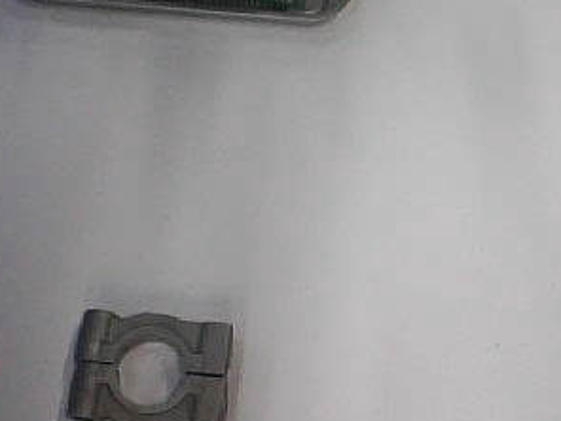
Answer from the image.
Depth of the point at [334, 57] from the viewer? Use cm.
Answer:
The depth is 38.1cm.
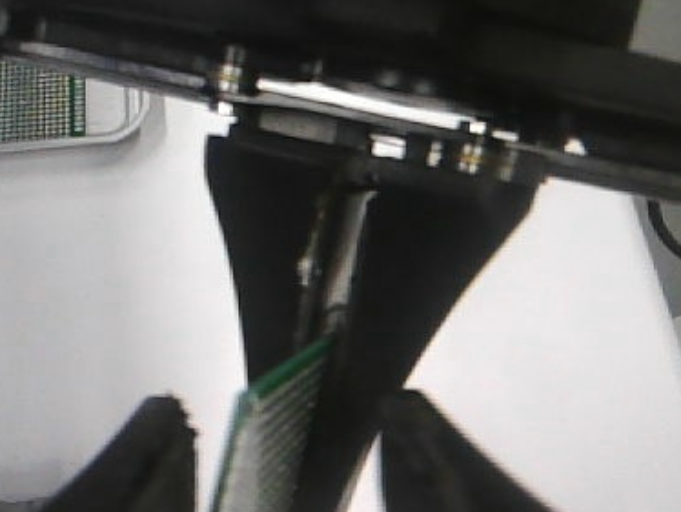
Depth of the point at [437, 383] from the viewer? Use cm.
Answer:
The depth is 31.5cm.
